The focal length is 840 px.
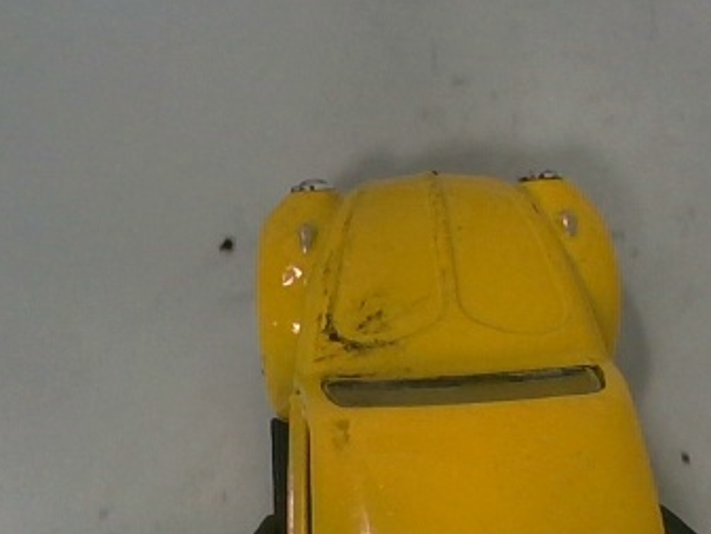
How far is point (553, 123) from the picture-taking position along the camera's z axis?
0.460 ft

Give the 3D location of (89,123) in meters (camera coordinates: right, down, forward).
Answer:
(-0.043, -0.023, 0.137)

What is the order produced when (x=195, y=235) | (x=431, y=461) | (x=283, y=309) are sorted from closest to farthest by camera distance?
(x=431, y=461) → (x=283, y=309) → (x=195, y=235)

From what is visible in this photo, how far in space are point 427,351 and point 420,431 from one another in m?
0.012

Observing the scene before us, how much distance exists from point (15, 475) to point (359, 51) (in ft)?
0.284

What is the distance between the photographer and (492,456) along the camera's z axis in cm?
8.1

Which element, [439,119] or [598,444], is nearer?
[598,444]

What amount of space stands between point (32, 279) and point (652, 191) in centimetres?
9.7

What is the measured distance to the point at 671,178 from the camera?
0.136 m

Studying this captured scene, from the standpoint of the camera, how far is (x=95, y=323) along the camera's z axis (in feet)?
0.401

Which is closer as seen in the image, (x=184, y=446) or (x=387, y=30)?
(x=184, y=446)

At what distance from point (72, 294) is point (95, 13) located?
0.052 metres

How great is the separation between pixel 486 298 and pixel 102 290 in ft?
0.196

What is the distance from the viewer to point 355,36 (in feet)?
0.482

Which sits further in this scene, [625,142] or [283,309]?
[625,142]

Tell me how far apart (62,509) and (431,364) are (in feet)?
0.183

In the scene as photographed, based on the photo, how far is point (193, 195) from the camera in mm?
132

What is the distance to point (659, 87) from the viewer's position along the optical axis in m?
0.144

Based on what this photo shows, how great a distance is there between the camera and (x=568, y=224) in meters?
0.107

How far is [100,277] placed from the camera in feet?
0.412

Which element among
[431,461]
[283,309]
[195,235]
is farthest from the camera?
[195,235]

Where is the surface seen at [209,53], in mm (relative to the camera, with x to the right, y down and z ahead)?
(-24, -35, 144)

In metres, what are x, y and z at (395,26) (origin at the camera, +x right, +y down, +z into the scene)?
(0.007, -0.041, 0.148)
